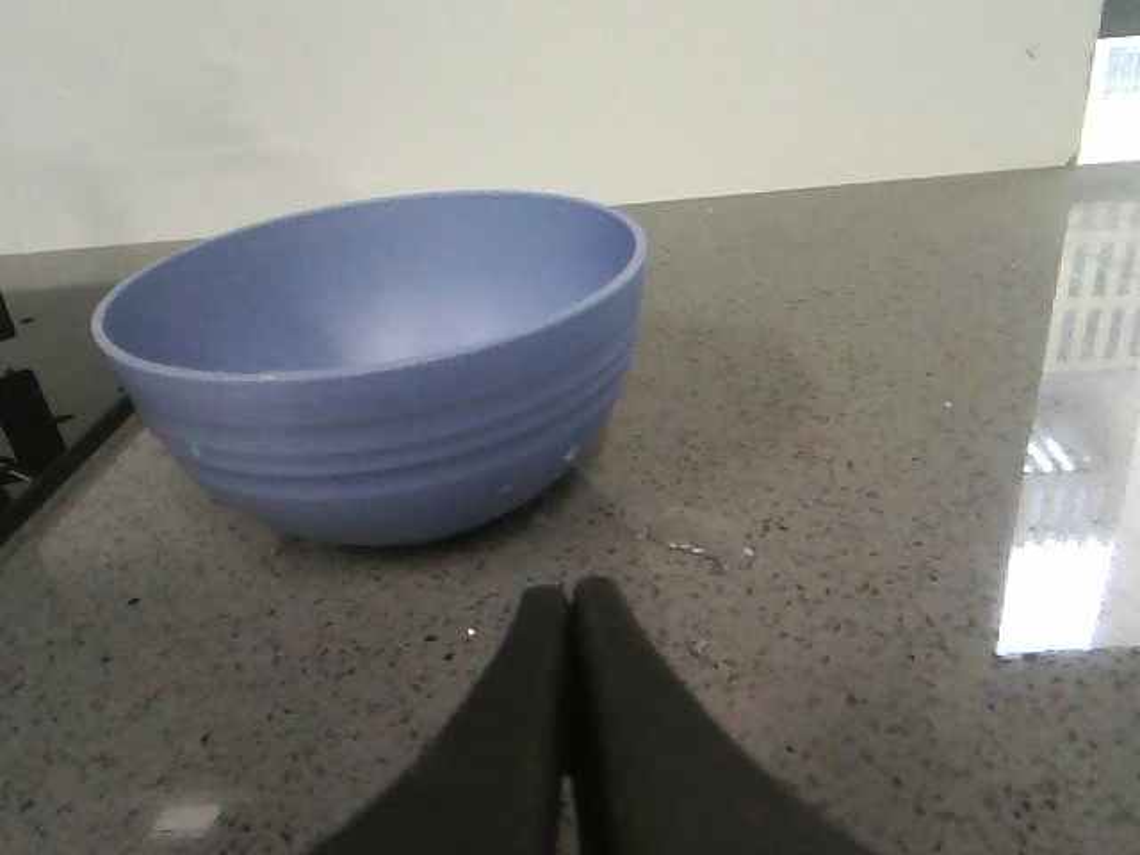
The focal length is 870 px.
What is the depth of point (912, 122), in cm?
53.6
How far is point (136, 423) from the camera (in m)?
0.34
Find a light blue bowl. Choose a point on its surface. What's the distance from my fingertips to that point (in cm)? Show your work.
Where the fingertips would meet: pixel (582, 645), depth ≈ 11.7 cm
Light blue bowl: pixel (385, 369), depth ≈ 18.9 cm
Ahead = object depth − fingertip depth = 18.9 − 11.7 = 7.2 cm
Right of the fingertips ≈ -4.2 cm
Down from the fingertips ≈ -4.0 cm
Straight-line distance = √(ahead² + right² + down²) = √(7.2² + (-4.2)² + (-4.0)²) = 9.2 cm
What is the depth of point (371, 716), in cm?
19.6
